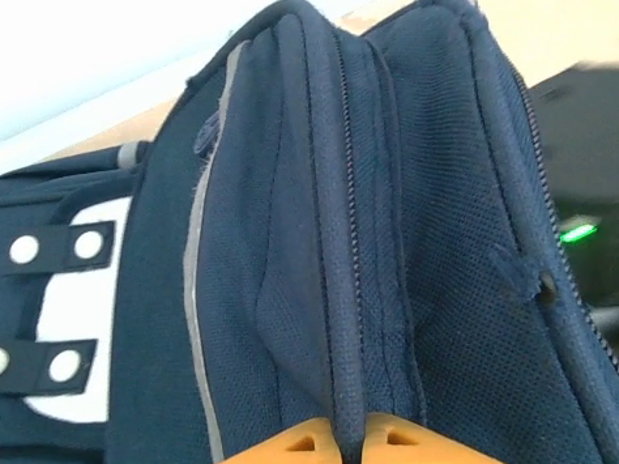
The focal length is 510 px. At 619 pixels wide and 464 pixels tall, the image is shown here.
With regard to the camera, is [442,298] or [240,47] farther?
[240,47]

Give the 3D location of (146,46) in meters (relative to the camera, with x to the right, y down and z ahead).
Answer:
(-0.156, -0.179, 0.510)

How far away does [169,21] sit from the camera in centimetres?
50.5

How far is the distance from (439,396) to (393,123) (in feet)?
0.192

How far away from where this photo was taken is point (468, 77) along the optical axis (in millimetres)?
102

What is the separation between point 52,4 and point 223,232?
1.328 ft

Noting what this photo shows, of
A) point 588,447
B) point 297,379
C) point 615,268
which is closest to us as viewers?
point 588,447

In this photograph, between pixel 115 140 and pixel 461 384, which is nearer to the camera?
pixel 461 384

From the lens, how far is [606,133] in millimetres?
141

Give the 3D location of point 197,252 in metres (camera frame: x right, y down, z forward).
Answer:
(-0.027, 0.005, 0.128)

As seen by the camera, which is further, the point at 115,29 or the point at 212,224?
the point at 115,29

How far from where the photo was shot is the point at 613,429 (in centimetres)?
7.4

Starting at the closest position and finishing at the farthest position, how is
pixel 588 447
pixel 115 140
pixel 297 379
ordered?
pixel 588 447 < pixel 297 379 < pixel 115 140

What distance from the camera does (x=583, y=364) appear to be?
0.078 meters

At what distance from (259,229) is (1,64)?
430 mm

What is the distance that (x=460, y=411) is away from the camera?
0.090 m

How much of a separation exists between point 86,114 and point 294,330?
407 mm

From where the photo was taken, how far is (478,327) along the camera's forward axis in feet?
0.296

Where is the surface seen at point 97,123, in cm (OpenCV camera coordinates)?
(-17.7, -9.0, 44.2)

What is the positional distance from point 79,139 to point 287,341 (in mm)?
387

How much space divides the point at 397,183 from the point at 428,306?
2.7 cm

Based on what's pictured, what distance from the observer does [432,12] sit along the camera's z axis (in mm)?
117

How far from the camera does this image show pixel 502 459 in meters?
0.083
